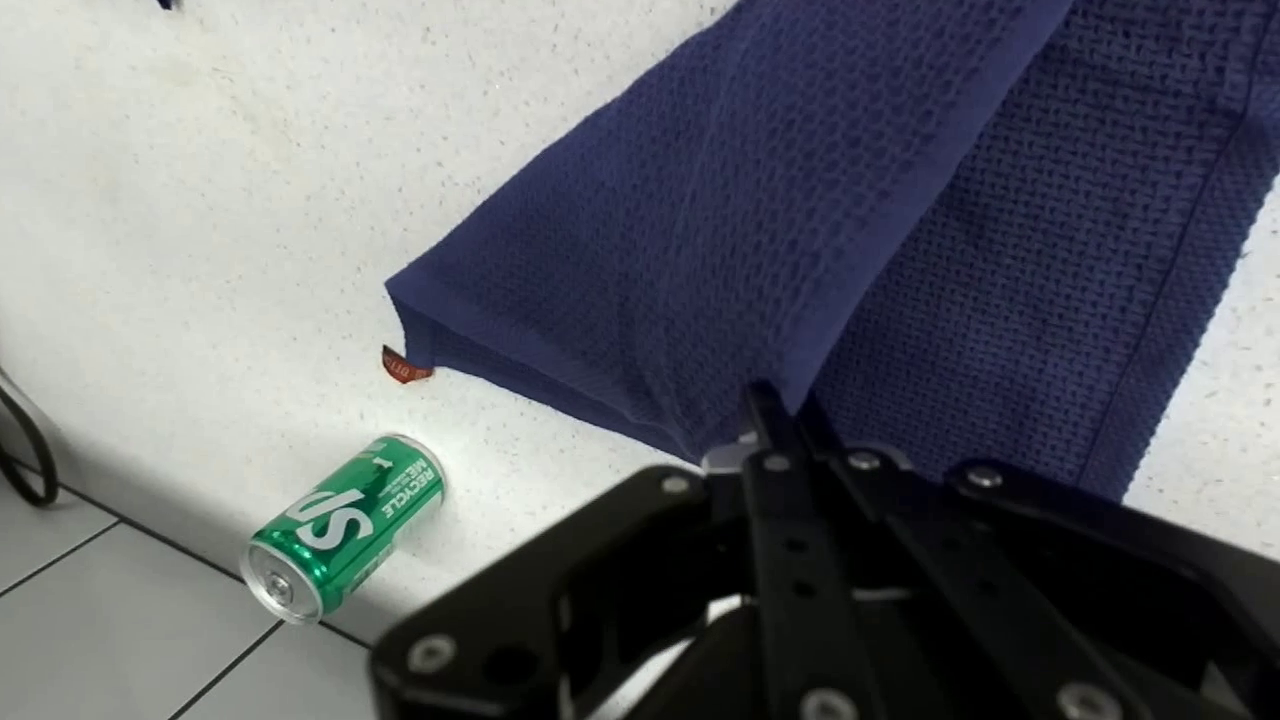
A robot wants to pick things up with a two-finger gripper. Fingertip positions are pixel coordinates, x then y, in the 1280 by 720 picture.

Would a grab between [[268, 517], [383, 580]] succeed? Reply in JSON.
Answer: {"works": true}

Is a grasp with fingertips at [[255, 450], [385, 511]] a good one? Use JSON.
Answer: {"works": false, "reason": "misses"}

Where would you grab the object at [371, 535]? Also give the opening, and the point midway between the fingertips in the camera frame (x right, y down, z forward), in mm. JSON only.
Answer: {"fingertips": [[276, 492], [373, 602]], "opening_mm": 79, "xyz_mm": [-175, 107, 397]}

